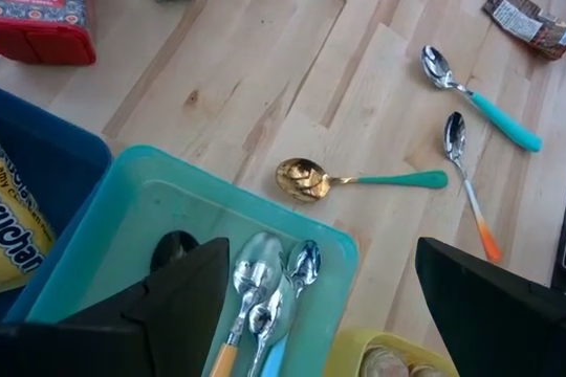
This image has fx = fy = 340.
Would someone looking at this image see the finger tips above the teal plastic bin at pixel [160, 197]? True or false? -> False.
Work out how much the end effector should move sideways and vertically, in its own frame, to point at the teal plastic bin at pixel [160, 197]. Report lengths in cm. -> 12.4 centimeters left and 4.7 centimeters down.
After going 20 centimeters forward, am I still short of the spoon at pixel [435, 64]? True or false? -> True.
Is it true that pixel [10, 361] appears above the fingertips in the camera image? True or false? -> False.
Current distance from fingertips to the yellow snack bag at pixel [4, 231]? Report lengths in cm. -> 20.5 centimeters.
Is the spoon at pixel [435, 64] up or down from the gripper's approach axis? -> Up.
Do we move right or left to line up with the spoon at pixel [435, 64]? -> Right.
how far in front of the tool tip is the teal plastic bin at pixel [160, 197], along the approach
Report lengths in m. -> 0.170 meters.
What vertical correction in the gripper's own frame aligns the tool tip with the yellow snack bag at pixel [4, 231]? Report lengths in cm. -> 3.6 centimeters down.
